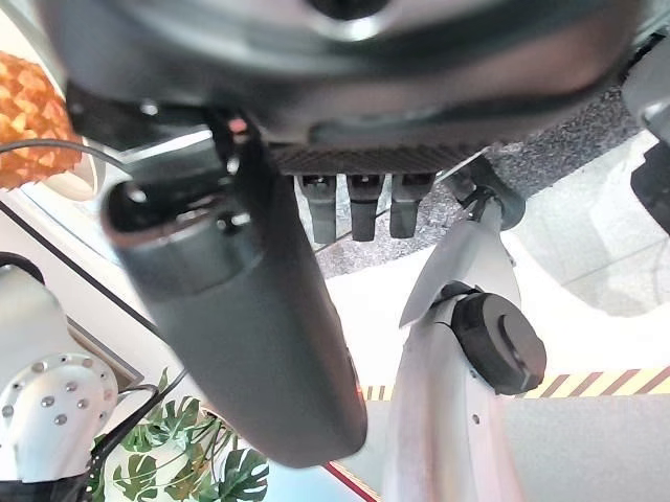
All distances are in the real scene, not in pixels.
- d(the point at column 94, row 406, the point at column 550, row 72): 0.299 m
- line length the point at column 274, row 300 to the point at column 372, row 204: 0.111 m
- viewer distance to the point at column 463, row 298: 0.276 m
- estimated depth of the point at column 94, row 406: 0.224 m
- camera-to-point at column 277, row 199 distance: 0.060 m
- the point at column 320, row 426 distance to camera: 0.078 m
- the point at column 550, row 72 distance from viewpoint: 0.046 m
